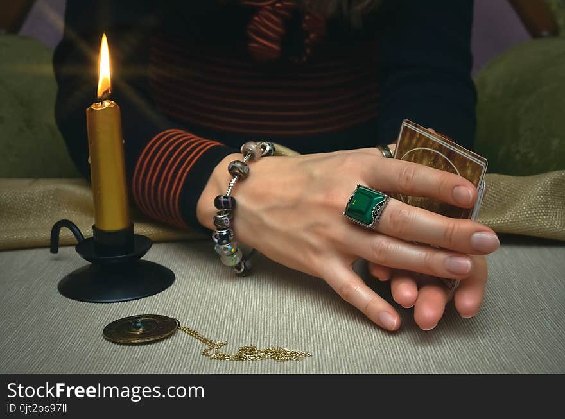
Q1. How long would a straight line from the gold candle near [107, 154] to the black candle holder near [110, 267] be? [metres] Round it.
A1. Approximately 0.07 metres

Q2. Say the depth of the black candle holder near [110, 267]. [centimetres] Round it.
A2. Approximately 55 centimetres

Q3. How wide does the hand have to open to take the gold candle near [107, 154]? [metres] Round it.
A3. Approximately 0.02 metres

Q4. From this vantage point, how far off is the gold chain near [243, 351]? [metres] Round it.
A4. Approximately 0.50 metres

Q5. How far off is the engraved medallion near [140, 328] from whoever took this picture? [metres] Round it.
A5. Approximately 0.51 metres

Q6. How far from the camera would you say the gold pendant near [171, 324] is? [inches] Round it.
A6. Approximately 20 inches

